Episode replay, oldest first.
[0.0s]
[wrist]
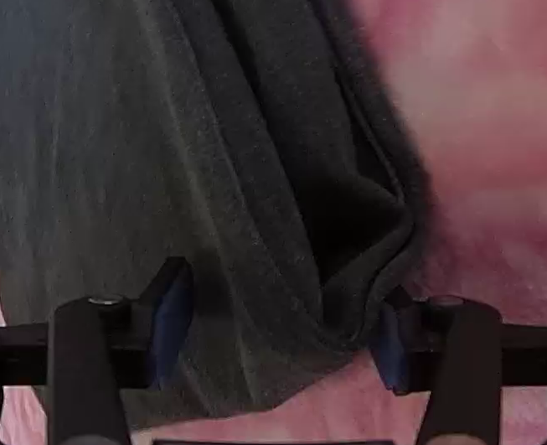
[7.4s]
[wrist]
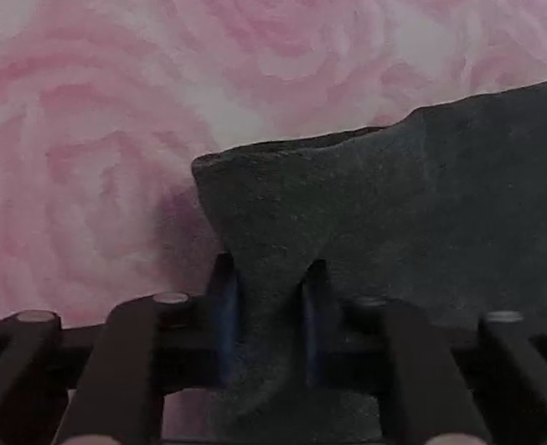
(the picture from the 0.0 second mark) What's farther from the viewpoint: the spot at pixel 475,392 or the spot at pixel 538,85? The spot at pixel 538,85 is the more distant one.
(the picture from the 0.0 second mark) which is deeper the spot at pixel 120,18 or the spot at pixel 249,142 That would be the spot at pixel 120,18.
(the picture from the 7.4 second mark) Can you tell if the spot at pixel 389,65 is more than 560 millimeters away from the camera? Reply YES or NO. NO
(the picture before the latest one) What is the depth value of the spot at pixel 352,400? Estimated at 159 millimeters.
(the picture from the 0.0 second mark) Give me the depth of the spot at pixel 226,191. About 144 millimeters from the camera.
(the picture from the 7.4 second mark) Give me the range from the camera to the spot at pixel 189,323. Somewhere near 107 millimeters.
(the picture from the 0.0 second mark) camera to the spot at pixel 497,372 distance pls Around 82 millimeters.
